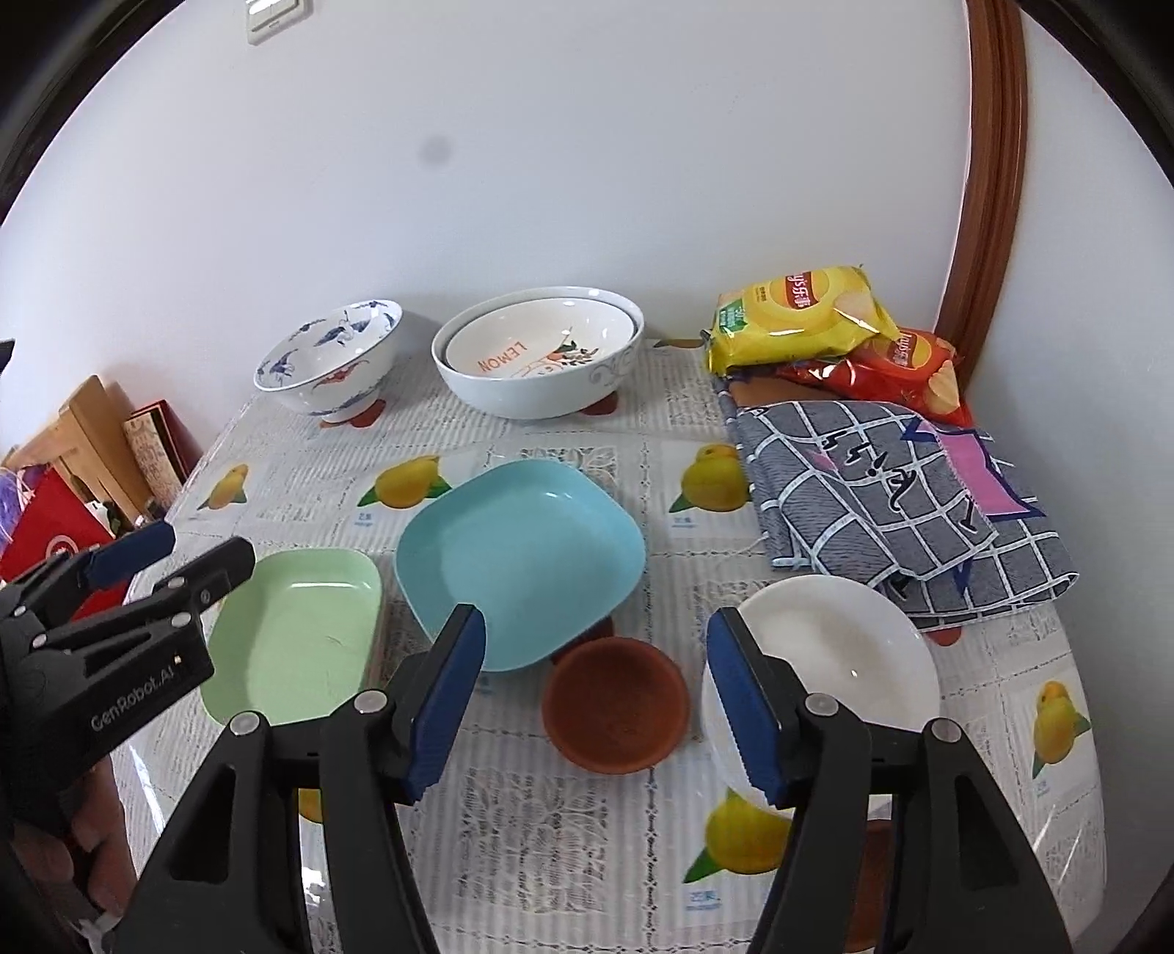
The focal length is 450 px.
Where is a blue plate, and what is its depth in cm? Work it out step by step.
Location: (527, 541)
Edge pixels: (421, 624), (611, 498)
Apparent size = sqrt((611 - 421)^2 + (624 - 498)^2) = 228 px
Actual size: about 14.3 cm
Distance from the camera = focal length * actual size / apparent size = 450 * 14.3 / 228 = 28.2 cm
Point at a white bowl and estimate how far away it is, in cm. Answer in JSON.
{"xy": [299, 369], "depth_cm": 43.5}
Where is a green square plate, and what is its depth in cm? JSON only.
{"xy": [291, 641], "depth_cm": 24.8}
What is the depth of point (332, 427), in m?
0.425
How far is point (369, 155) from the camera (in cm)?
34.0
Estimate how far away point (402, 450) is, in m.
0.383
